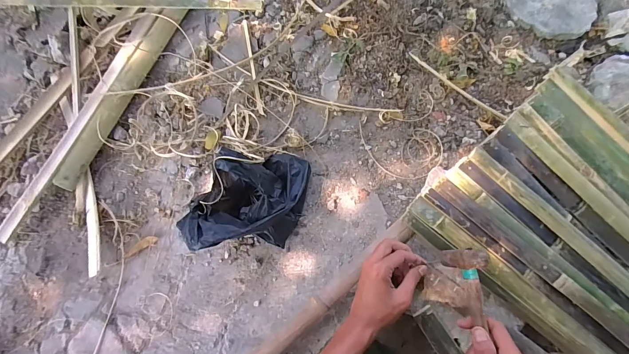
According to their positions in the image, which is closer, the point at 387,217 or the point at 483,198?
the point at 483,198

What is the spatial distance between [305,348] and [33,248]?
1.850ft

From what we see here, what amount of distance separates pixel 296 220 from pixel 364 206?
134 millimetres

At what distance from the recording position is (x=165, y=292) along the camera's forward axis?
59.6cm

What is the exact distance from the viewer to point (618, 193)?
53.4 centimetres

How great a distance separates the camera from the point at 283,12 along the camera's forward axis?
0.710 meters

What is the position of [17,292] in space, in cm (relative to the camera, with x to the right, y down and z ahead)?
(-56.6, 22.0, 60.1)

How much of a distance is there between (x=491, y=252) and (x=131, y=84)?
750mm

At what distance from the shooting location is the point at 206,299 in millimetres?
587

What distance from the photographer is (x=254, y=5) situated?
0.637m

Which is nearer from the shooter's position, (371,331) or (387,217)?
(371,331)

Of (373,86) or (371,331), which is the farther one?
(373,86)

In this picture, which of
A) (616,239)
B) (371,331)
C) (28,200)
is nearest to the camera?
(371,331)

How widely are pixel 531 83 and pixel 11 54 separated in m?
1.156

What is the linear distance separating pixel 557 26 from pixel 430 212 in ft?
1.765

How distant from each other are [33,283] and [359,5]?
870mm

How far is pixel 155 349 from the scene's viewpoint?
0.562 metres

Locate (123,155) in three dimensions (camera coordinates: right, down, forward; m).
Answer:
(-0.407, -0.045, 0.670)

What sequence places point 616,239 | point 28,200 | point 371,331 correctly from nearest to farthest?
point 371,331 → point 616,239 → point 28,200

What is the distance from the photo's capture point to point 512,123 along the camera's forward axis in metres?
0.559

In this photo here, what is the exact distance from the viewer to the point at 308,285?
580 millimetres

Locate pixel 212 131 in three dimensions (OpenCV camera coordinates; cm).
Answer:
(-20.7, -9.2, 63.7)

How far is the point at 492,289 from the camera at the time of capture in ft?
1.662
